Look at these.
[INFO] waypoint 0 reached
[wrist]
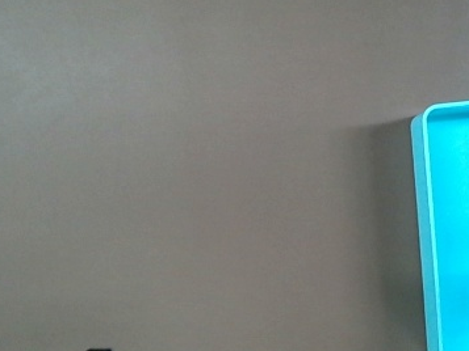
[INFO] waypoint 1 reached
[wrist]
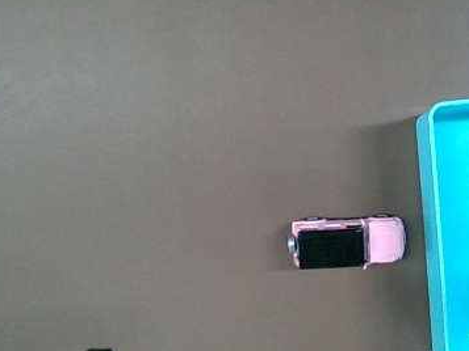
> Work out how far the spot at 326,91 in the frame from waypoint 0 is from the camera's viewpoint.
Close to 56.6 cm.
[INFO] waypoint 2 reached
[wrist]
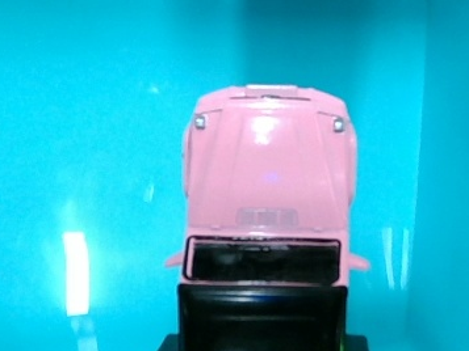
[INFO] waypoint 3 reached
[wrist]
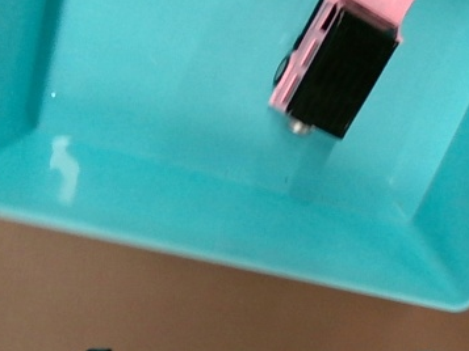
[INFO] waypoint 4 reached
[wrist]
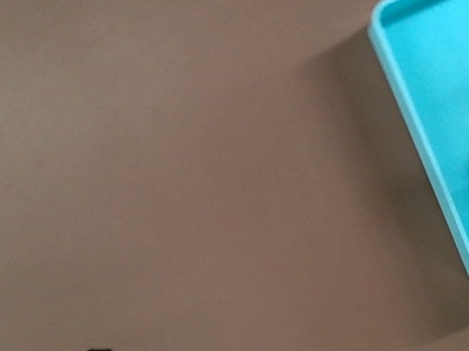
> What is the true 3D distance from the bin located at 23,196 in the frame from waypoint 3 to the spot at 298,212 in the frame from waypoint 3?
My estimate is 18.3 cm.
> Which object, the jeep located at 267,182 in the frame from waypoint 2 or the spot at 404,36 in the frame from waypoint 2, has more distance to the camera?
The spot at 404,36 in the frame from waypoint 2 is deeper.
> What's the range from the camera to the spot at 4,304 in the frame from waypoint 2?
Approximately 28.6 cm.
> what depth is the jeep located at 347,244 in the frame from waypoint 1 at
Close to 53.5 cm.
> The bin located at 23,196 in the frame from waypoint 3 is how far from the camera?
28.9 cm.
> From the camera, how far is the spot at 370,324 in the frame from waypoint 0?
Somewhere near 58.7 cm.
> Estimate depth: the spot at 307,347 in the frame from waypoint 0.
Estimated at 60.1 cm.
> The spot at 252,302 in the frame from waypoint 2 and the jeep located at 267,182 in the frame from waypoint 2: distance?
Around 3.5 cm.
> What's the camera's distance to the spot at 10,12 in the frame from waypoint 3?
Roughly 27.9 cm from the viewpoint.
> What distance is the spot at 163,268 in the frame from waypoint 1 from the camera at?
61.4 cm.
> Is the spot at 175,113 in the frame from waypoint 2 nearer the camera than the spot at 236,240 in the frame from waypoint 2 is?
No.
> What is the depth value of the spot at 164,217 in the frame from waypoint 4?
About 53.6 cm.
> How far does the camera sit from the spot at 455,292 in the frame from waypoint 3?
That's 33.3 cm.
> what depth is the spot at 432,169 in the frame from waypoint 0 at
The camera is 55.7 cm from the spot at 432,169 in the frame from waypoint 0.
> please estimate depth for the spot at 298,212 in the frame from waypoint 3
Close to 37.5 cm.
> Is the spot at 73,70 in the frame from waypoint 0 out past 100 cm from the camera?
No.
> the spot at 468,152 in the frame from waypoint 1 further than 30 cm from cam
Yes.
